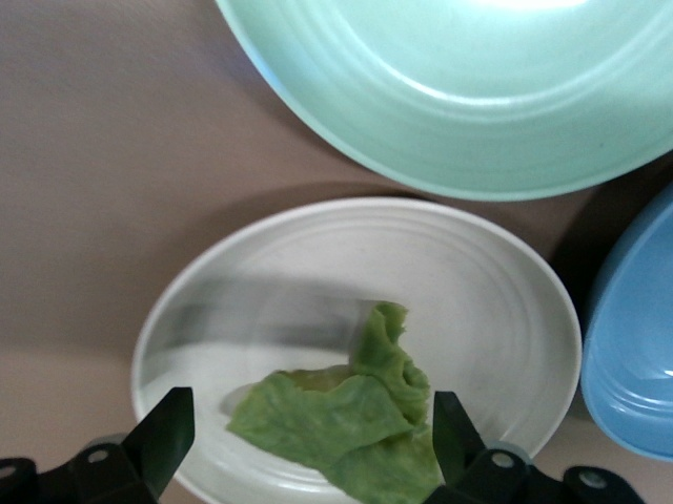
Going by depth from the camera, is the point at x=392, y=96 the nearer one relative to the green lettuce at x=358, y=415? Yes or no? Yes
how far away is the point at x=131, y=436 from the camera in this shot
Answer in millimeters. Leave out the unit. 116
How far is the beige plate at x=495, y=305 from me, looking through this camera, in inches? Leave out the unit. 7.1
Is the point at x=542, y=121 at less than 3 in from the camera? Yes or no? No
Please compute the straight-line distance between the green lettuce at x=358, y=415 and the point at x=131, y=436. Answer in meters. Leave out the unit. 0.102
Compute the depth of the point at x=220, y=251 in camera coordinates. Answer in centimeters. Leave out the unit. 14.7
